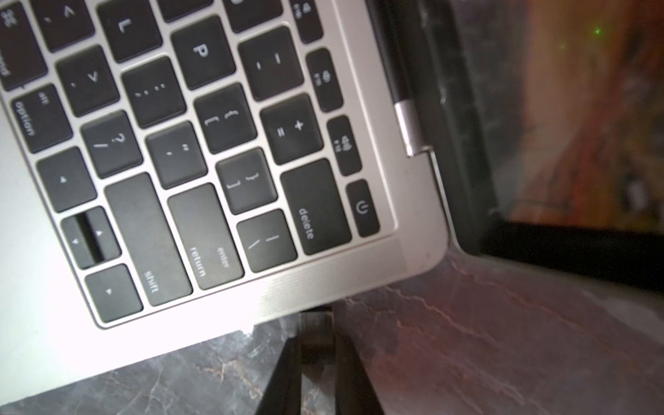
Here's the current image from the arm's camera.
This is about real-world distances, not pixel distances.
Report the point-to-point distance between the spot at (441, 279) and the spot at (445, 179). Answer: roughly 0.036 metres
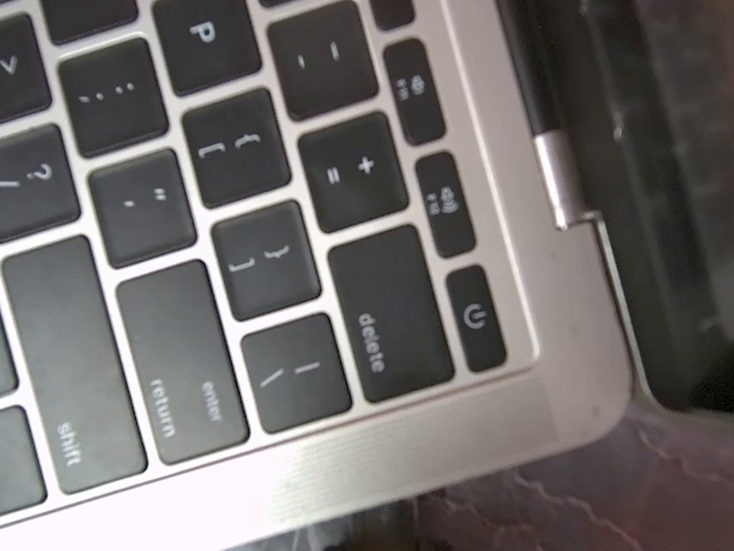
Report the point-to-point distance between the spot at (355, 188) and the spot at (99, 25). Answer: roughly 0.049 metres
